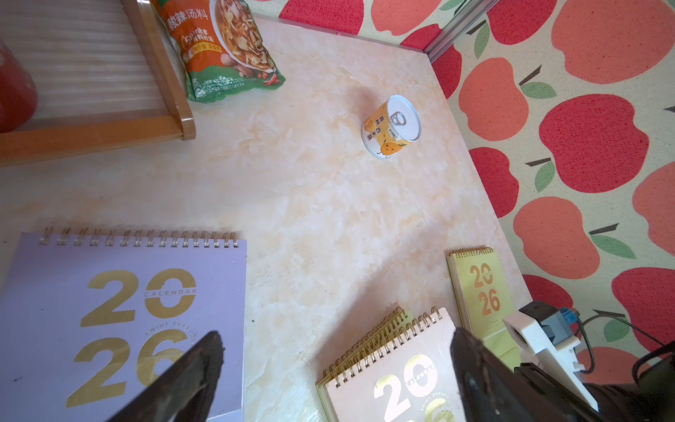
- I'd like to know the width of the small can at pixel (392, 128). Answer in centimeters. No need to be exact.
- Around 7 centimeters across.
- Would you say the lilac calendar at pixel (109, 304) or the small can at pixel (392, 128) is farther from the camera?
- My answer is the small can.
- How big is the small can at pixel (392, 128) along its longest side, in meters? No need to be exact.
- 0.09 meters.
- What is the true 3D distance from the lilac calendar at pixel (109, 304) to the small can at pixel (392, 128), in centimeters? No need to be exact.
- About 35 centimeters, straight-line.
